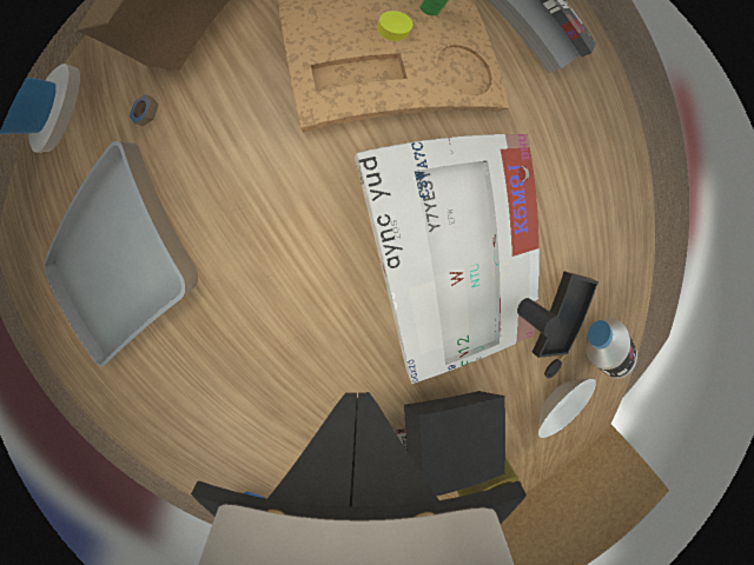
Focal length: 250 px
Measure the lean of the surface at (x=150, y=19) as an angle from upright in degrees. 0
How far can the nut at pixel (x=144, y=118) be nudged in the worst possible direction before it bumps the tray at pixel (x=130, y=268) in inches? 0.5
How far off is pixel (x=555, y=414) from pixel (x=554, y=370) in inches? 4.8
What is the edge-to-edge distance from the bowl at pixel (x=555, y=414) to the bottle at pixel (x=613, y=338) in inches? 0.6
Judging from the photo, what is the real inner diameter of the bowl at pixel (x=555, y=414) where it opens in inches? 4.3
